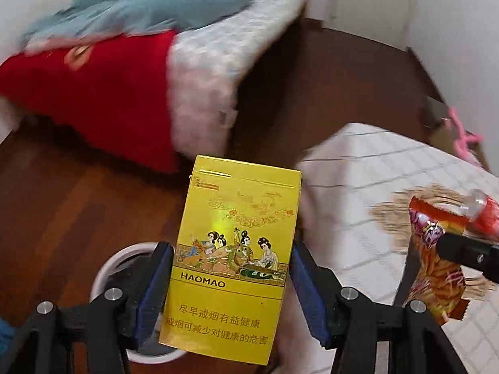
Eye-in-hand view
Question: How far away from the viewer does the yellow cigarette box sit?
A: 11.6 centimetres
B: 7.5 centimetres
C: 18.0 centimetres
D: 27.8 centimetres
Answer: A

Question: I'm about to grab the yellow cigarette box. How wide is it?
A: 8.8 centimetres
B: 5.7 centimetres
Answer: B

